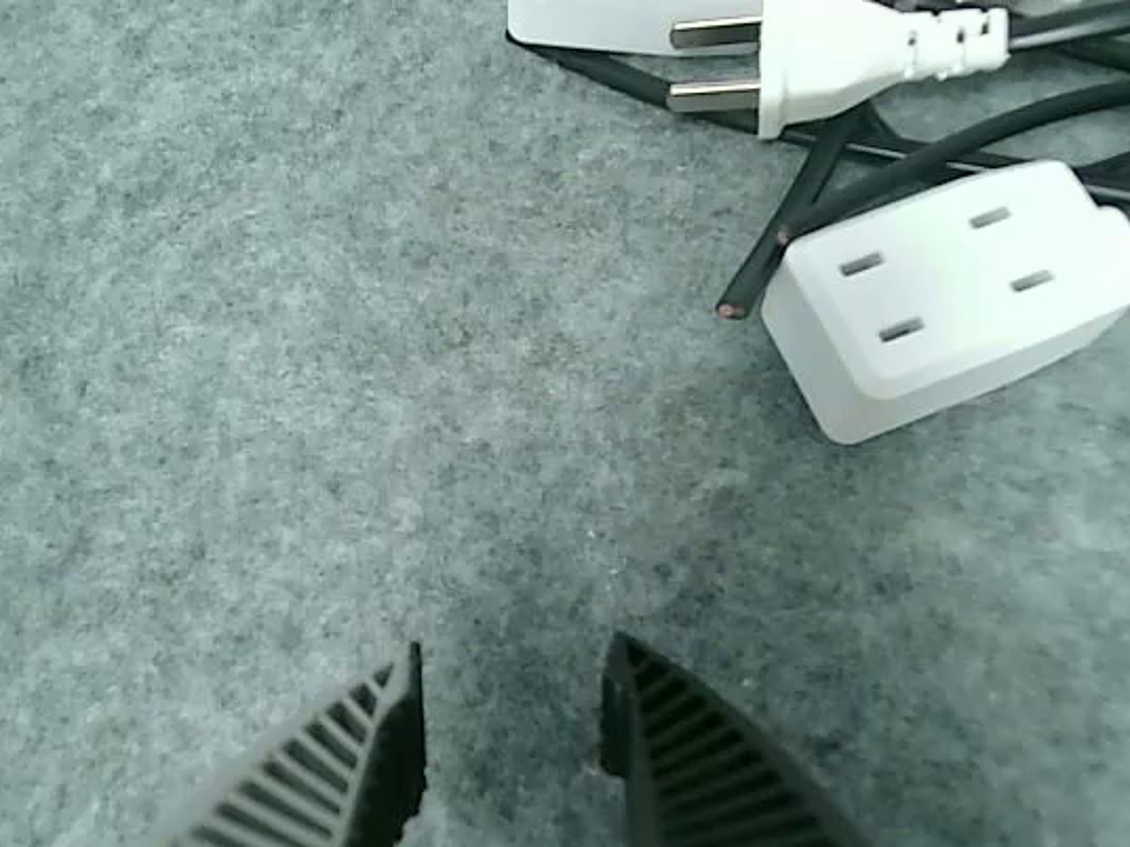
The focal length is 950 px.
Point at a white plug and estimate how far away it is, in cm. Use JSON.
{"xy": [916, 306], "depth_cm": 14.1}
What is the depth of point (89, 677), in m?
0.164
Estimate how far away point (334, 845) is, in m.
0.090
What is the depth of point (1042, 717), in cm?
14.4
